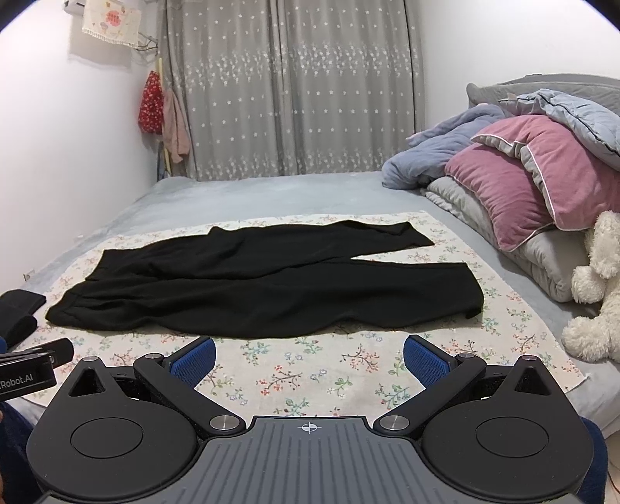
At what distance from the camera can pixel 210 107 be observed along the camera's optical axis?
7.184 feet

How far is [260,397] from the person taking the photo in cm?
31.5

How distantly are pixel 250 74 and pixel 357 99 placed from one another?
0.961m

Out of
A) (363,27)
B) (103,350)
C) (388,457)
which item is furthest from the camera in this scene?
(363,27)

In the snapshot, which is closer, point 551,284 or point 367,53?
point 551,284

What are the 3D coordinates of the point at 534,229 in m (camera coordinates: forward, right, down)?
(0.490, 0.474, -0.088)

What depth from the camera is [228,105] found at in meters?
2.187

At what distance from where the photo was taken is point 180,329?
0.431 metres

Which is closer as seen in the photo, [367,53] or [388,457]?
[388,457]

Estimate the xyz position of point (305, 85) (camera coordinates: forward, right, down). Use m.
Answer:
(2.130, -0.078, -1.578)

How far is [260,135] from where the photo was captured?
2318 millimetres

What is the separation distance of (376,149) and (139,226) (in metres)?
2.075

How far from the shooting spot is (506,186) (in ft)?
1.824

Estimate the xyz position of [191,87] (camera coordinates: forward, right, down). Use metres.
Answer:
(2.102, -1.125, -1.673)

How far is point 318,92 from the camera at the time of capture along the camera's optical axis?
7.072 ft

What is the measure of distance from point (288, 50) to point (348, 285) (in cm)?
242.7

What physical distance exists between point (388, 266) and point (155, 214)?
1011 mm

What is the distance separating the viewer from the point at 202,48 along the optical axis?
76.51 inches

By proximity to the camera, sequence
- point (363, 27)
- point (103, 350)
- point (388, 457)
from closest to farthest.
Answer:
point (388, 457)
point (103, 350)
point (363, 27)

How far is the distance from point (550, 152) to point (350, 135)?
2.141 metres

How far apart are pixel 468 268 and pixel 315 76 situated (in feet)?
7.488

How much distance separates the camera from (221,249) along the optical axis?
68.0cm
